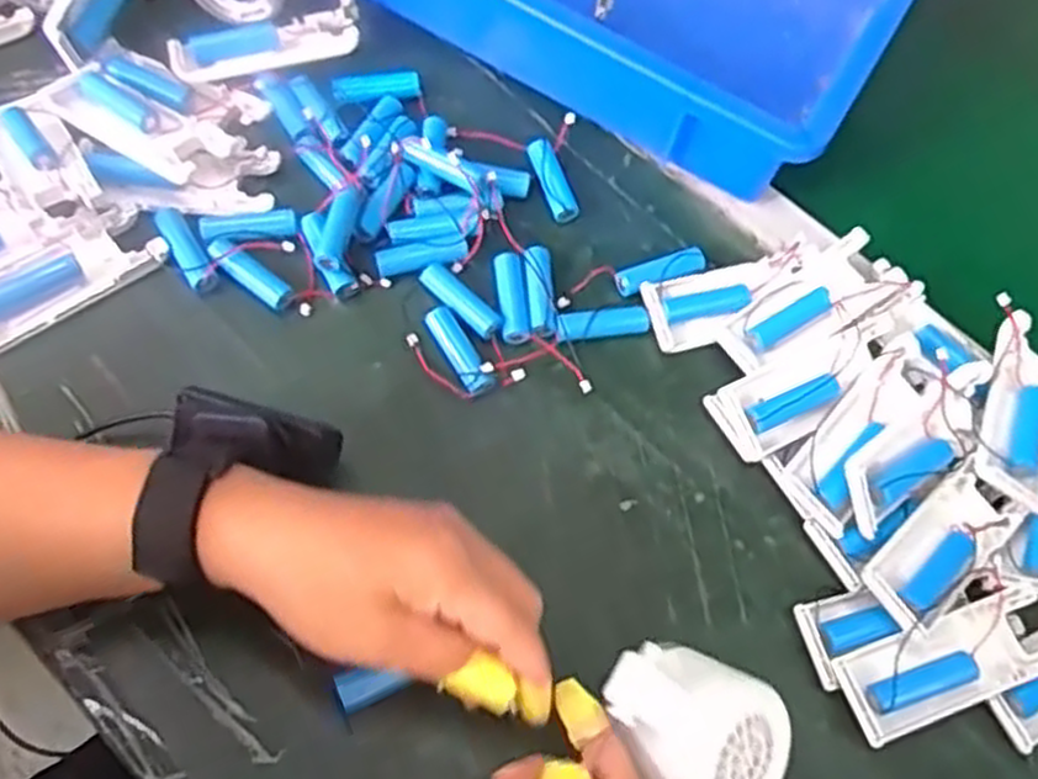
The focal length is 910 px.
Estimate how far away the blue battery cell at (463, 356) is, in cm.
46.3
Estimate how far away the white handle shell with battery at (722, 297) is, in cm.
49.0
